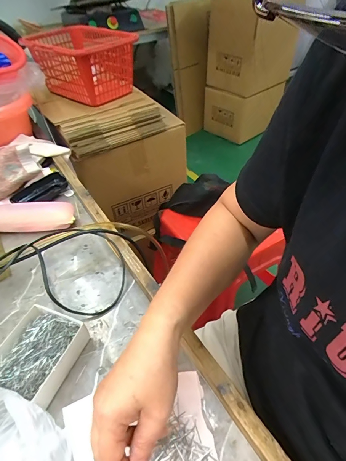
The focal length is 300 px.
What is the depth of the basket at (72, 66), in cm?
76.8
